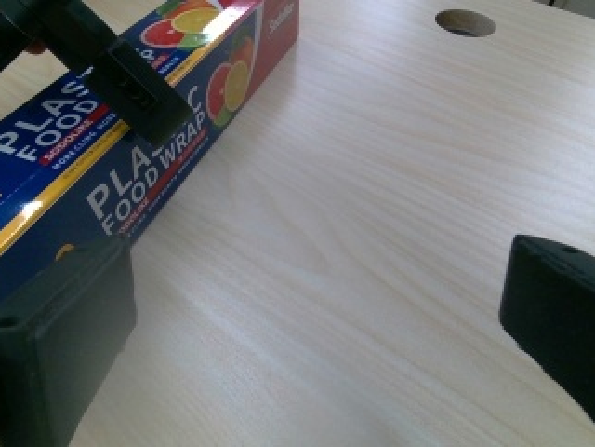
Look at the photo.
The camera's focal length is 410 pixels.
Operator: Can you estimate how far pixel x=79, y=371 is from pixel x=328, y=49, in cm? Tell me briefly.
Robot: Straight-line distance, pixel x=328, y=49 to pixel x=79, y=371: 29.1 cm.
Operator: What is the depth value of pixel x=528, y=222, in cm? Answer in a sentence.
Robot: The camera is separated from pixel x=528, y=222 by 20.9 cm.
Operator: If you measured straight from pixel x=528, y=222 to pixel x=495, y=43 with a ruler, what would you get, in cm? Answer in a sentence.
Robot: The 3D distance between pixel x=528, y=222 and pixel x=495, y=43 comes to 18.4 cm.
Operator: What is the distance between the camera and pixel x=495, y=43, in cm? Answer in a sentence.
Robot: From where the picture was taken, pixel x=495, y=43 is about 32.1 cm away.
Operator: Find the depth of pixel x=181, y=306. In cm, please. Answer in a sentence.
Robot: From where the picture was taken, pixel x=181, y=306 is about 17.0 cm away.
